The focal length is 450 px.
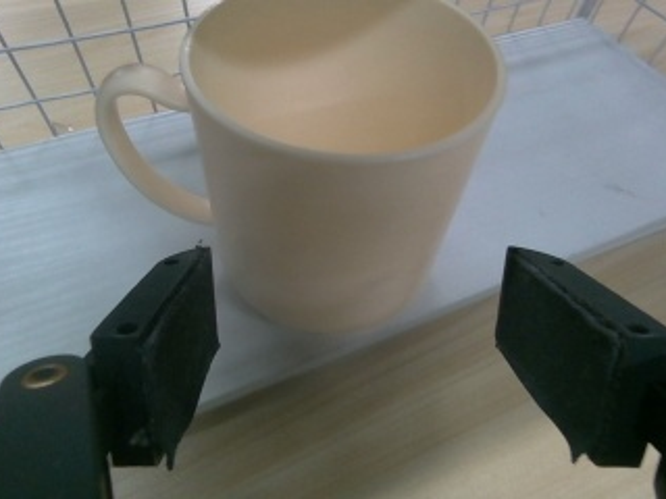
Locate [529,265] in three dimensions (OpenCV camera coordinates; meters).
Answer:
(0.041, 0.003, 0.095)

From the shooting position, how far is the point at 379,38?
147 millimetres

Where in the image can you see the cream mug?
(340,156)

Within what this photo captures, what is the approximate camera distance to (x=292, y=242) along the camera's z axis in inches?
4.87

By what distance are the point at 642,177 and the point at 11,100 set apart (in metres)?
0.342

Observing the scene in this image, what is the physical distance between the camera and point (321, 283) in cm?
14.0

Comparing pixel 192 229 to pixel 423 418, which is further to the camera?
pixel 192 229

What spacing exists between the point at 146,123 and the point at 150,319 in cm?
18.4

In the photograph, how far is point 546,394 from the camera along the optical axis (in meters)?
0.089

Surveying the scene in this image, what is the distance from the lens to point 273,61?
146 mm

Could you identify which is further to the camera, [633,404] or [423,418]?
[423,418]

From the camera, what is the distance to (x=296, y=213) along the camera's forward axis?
11.2cm

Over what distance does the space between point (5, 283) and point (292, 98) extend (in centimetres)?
13.3

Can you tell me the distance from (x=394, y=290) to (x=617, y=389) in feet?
0.285

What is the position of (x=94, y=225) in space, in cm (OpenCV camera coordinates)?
(-10.3, -1.0, 18.9)

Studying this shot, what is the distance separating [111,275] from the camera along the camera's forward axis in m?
0.176

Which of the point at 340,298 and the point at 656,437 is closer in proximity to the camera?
the point at 656,437

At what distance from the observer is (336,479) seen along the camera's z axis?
156 millimetres
